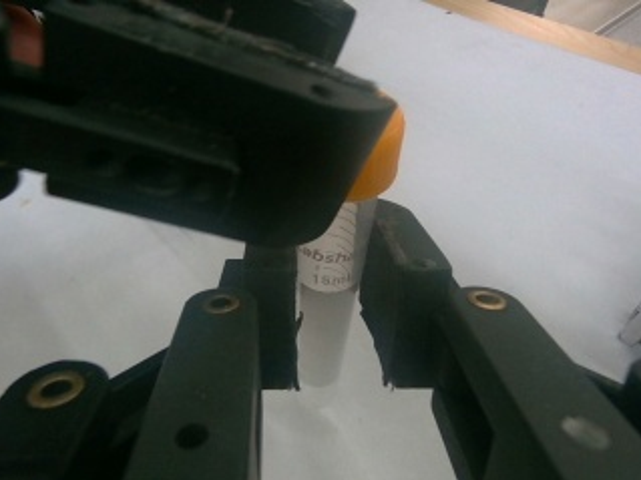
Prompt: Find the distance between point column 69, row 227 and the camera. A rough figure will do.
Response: 224 mm

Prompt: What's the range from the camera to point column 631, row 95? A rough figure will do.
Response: 320 mm

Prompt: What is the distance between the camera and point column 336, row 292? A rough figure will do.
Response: 96 mm

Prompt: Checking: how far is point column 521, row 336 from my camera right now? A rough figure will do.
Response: 67 mm

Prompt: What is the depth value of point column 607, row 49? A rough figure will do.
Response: 408 mm

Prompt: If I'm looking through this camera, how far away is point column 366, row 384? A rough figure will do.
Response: 175 mm

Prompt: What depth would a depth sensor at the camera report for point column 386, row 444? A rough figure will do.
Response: 160 mm

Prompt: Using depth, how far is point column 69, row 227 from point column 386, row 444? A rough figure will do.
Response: 188 mm

